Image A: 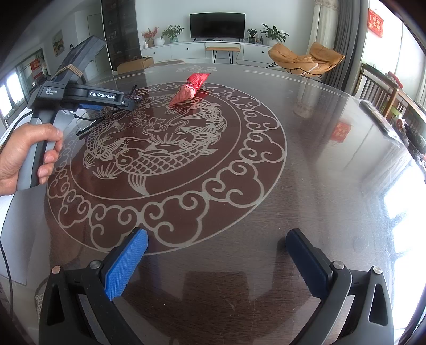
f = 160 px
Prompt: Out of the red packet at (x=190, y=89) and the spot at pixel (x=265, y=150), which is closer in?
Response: The spot at pixel (x=265, y=150) is closer to the camera.

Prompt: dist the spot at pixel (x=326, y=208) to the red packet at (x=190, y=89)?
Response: Around 232 millimeters, point to point.

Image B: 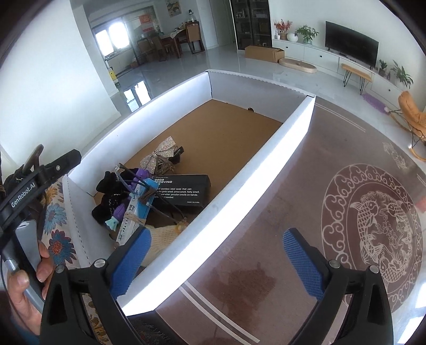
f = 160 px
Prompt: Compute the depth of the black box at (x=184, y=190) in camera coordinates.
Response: 259 millimeters, roughly.

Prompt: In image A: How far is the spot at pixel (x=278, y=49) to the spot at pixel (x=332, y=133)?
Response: Around 2009 millimeters, point to point.

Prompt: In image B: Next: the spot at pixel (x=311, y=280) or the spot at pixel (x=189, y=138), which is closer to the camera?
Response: The spot at pixel (x=311, y=280), it seems.

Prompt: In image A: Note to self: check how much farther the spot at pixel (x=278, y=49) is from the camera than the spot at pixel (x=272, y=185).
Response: It's 1237 millimeters farther away.

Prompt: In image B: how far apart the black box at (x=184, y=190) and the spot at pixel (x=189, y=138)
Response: 174 millimeters or so.

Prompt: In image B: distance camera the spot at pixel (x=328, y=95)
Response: The depth is 1350 millimeters.

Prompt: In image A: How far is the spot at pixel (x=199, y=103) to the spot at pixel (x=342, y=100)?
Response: It comes to 399 millimeters.

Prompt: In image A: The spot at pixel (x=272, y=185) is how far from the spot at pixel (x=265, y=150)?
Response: Approximately 46 millimeters.

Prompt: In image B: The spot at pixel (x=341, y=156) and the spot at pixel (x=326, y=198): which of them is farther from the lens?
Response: My answer is the spot at pixel (x=341, y=156).

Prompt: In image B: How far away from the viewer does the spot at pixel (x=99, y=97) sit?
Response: Somewhere near 1331 millimeters.

